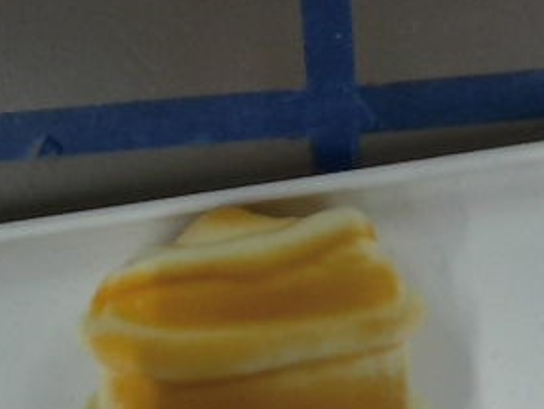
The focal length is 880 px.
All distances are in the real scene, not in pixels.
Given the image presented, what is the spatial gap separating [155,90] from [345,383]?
7.1cm

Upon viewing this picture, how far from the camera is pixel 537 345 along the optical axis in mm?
191

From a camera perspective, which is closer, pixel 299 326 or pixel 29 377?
pixel 299 326

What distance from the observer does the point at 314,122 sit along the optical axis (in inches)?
7.19

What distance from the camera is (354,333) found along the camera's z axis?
0.512 feet

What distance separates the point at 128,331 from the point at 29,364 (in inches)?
1.85

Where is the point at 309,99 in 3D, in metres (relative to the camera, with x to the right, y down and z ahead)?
(0.008, -0.022, 0.182)

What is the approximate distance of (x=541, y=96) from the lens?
0.181m

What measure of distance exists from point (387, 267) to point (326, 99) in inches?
1.51

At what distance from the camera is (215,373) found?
151mm

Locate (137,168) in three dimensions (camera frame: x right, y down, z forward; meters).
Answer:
(-0.028, -0.008, 0.185)

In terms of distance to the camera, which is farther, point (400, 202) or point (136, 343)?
point (400, 202)

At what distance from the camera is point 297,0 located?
17.8cm

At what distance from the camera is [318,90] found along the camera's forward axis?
18.1 centimetres

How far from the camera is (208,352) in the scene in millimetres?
151

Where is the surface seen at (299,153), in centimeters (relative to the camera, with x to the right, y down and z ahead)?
(0.6, -1.1, 18.4)

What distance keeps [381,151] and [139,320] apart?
6.3 centimetres

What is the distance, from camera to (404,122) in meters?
0.183

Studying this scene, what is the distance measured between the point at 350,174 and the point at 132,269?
47 millimetres

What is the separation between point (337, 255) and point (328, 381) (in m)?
0.023

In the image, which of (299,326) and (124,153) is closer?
(299,326)
